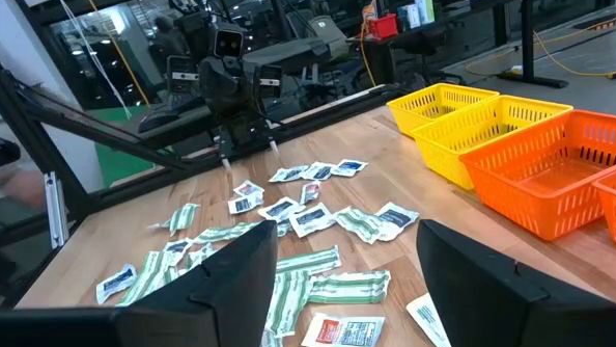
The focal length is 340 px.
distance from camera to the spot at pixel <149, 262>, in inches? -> 17.9 in.
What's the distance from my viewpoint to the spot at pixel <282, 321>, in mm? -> 293 mm.
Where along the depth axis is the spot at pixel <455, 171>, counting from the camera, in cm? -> 38.4 cm.
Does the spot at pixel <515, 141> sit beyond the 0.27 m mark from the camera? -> Yes.
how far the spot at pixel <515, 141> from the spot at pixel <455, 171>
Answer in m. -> 0.070 m.
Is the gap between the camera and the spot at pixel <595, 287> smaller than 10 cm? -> No.
